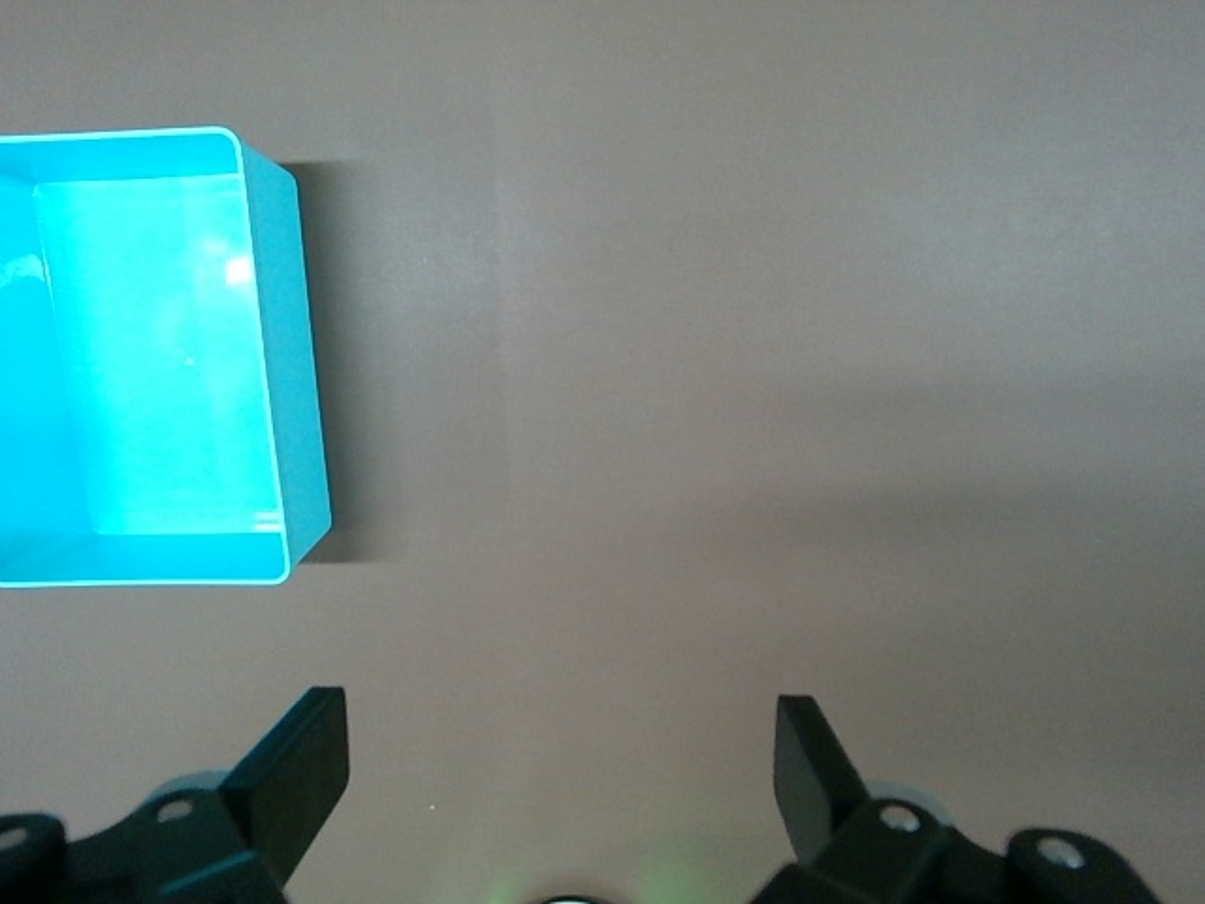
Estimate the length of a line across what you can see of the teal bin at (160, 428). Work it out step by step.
True size ~ 32.9 cm
Edges: (159, 131), (166, 583)
Size in pixels = sqrt((166 - 159)**2 + (583 - 131)**2) = 452 px
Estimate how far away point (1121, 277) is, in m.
0.568
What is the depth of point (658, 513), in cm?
62.2
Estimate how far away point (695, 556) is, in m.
0.627
